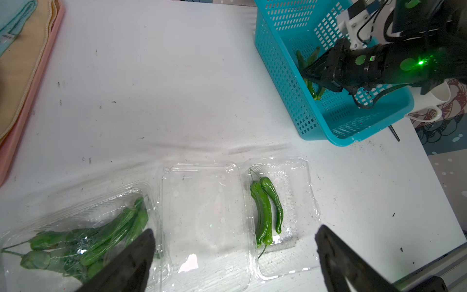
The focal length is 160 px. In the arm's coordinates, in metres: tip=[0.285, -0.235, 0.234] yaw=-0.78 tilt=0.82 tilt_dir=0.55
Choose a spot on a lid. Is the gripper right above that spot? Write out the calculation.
Lid: pixel (202, 198)
Spot straight below the gripper: (202, 212)
Error right in the picture ≈ -0.003 m
Error up in the picture ≈ 0.023 m
Picture right, in the arm's axes = (cos(yaw), sin(yaw)) = (cos(-0.78), sin(-0.78)) = (0.711, -0.703)
Picture up, in the arm's axes = (-sin(yaw), cos(yaw)) = (0.703, 0.711)
Move = error right × picture right + error up × picture up = -0.003 × (0.711, -0.703) + 0.023 × (0.703, 0.711) = (0.014, 0.018) m
Goal = tip + move = (0.285, -0.235) + (0.014, 0.018) = (0.299, -0.217) m
Length of the move = √(0.014² + 0.018²) = 0.023 m
Lined up (within 0.02 m)? 0.023 ≥ 0.02, so no
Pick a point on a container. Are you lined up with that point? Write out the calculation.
Container: pixel (289, 257)
Spot straight below the gripper: (202, 212)
Error right in the picture ≈ 0.168 m
Error up in the picture ≈ -0.077 m
Picture right, in the arm's axes = (cos(yaw), sin(yaw)) = (cos(-0.78), sin(-0.78)) = (0.711, -0.703)
Picture up, in the arm's axes = (-sin(yaw), cos(yaw)) = (0.703, 0.711)
Move = error right × picture right + error up × picture up = 0.168 × (0.711, -0.703) + (-0.077) × (0.703, 0.711) = (0.065, -0.173) m
Goal = tip + move = (0.285, -0.235) + (0.065, -0.173) = (0.350, -0.408) m
Length of the move = √(0.065² + (-0.173)²) = 0.185 m
Lined up (within 0.02 m)? 0.185 ≥ 0.02, so no
